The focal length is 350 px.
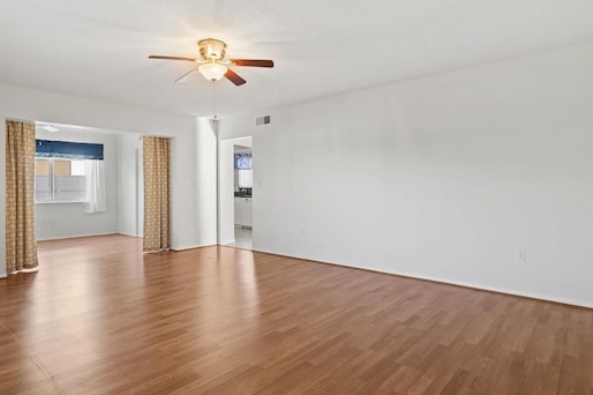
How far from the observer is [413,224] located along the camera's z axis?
478cm

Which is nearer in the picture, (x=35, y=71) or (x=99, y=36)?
(x=99, y=36)

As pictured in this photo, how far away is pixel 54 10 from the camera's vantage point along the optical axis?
8.90ft

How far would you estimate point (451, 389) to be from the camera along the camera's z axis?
218 cm

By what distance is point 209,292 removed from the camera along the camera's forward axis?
13.5 ft

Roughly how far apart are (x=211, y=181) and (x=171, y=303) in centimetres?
404

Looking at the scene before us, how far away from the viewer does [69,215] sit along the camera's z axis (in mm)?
8521

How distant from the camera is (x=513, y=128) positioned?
3.97 metres

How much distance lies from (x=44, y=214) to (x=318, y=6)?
8.33 m

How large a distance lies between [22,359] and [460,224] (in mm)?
4491

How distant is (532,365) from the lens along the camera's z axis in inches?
97.9

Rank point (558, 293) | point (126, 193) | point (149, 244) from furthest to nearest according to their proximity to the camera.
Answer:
point (126, 193) > point (149, 244) > point (558, 293)

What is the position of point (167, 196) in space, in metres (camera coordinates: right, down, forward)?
(-2.58, -0.02, 6.99)

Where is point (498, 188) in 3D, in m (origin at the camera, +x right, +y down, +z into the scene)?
(2.33, -0.10, 4.09)

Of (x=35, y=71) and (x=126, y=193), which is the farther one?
(x=126, y=193)

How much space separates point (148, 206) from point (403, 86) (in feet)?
16.5

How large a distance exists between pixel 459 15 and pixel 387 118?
2.09 metres

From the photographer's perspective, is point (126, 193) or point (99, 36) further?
point (126, 193)

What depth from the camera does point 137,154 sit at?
8.78 meters

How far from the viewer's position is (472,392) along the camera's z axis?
7.10ft

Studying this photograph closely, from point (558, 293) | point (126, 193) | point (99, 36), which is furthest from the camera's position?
point (126, 193)

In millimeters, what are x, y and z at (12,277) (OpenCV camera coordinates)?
(-3946, 1108, 4816)

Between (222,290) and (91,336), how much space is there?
1531 mm
